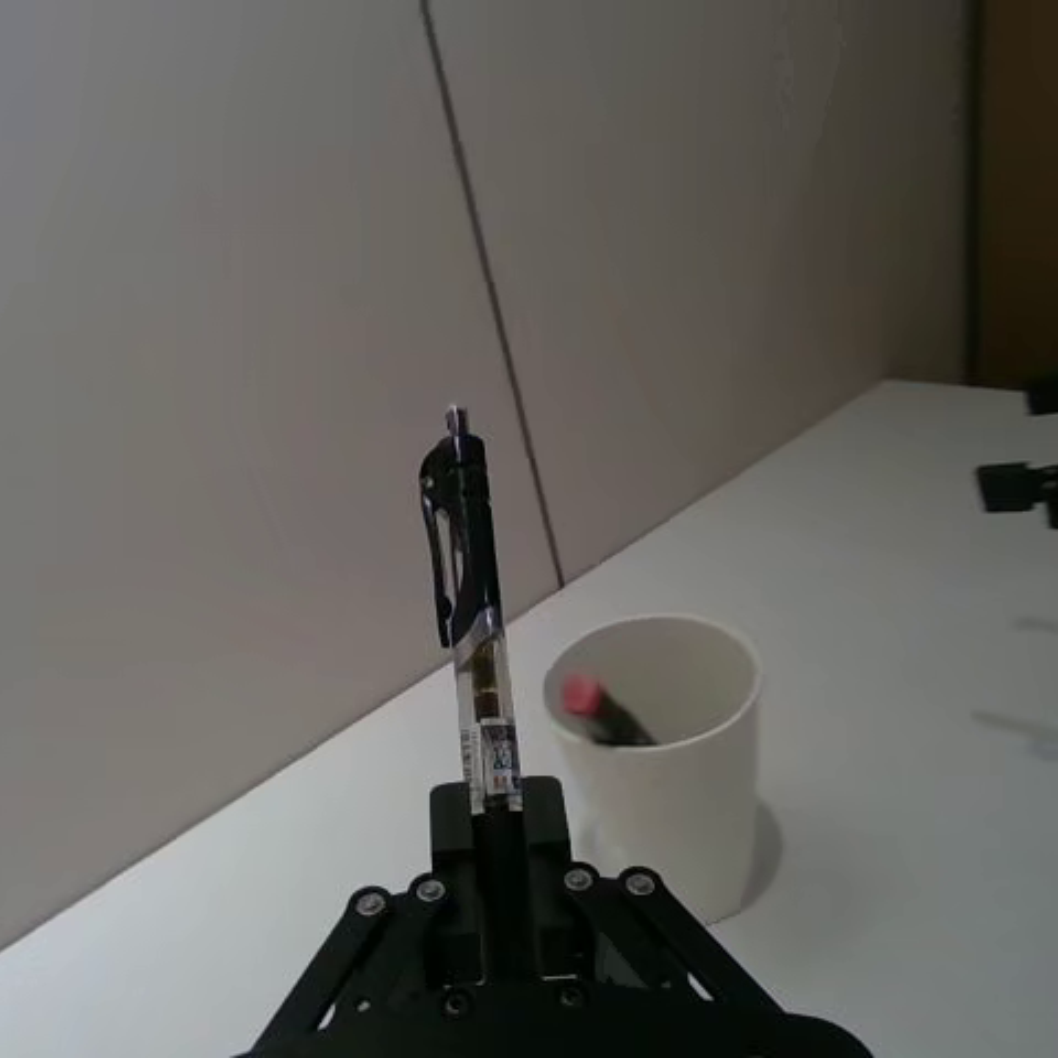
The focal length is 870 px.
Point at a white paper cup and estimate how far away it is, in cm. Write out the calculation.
Location: (671, 803)
Edges: (569, 765), (754, 771)
Span in the image = sqrt((754 - 569)**2 + (771 - 765)**2) = 185 px
Real span ~ 6.9 cm
Distance from the camera = focal length * real span / span in the image = 870 * 6.9 / 185 = 32.4 cm
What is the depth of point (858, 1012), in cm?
31.4
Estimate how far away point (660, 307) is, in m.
0.629
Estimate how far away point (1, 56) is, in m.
0.368
